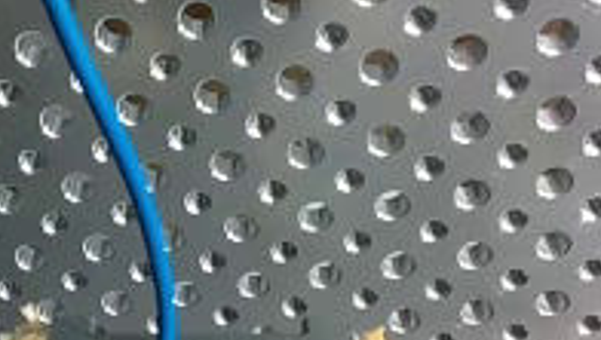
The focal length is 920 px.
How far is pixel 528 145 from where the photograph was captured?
0.241 meters

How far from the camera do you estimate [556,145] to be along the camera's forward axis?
241 millimetres

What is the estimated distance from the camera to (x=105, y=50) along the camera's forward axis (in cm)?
22.1

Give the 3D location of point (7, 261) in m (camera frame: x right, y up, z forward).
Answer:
(-0.082, -0.026, 0.251)

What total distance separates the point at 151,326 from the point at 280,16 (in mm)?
100

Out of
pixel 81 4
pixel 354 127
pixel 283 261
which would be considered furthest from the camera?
pixel 283 261

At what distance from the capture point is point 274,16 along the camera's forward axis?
0.721 feet

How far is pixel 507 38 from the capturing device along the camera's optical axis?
22.5cm

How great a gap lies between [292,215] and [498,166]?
0.053 metres

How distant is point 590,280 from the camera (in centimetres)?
26.4

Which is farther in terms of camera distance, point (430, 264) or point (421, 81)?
point (430, 264)

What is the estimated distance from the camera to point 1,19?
0.703 feet

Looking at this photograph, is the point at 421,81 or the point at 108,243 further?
the point at 108,243

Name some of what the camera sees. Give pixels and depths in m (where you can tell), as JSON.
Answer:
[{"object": "blue cable", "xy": [118, 142]}, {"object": "perforated table", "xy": [519, 157], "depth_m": 0.244}]

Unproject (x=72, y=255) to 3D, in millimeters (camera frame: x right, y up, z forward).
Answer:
(-64, -24, 251)

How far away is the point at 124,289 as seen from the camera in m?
0.258

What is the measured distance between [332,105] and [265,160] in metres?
0.022

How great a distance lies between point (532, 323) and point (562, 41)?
3.34 inches
